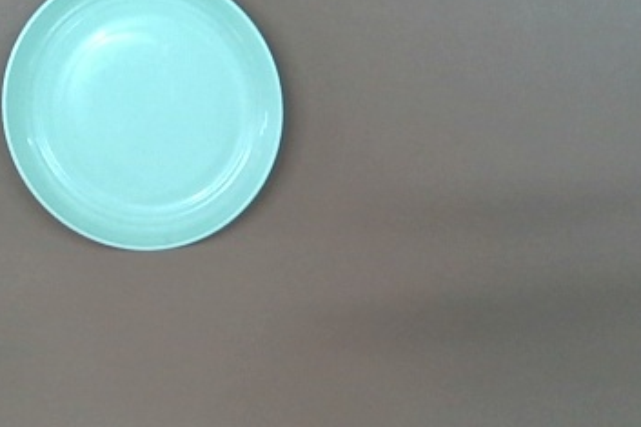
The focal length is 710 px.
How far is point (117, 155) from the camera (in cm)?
52.7
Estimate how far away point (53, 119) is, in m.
0.52
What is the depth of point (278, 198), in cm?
54.1
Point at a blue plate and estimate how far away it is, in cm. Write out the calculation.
Location: (142, 89)
Endpoints: (4, 108), (282, 108)
Span in pixels = 282 - 4 = 278 px
Actual span ≈ 19.8 cm
Distance = focal length * actual span / span in pixels = 710 * 19.8 / 278 = 50.6 cm
